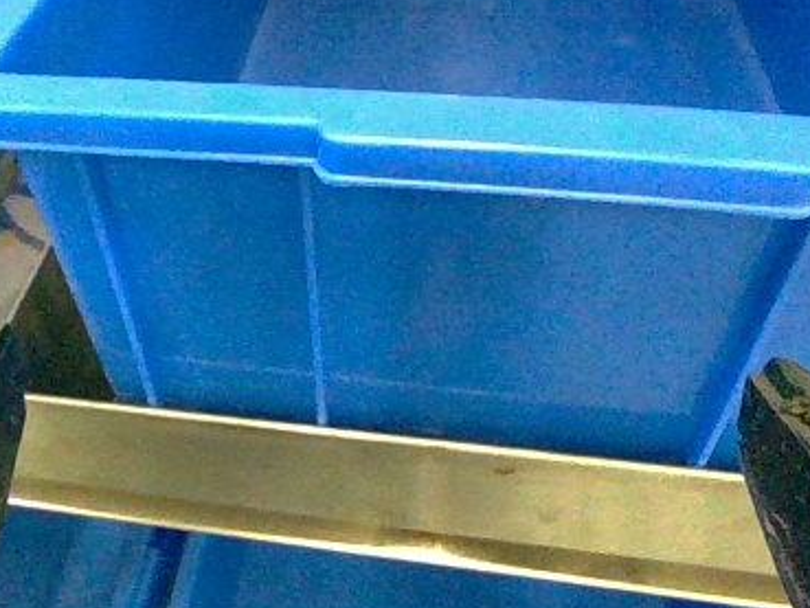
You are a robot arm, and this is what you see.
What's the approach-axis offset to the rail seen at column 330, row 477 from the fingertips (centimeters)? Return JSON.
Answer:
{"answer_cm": 15.1}
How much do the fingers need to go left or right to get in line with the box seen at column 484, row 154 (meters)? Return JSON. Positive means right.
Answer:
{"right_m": 0.034}
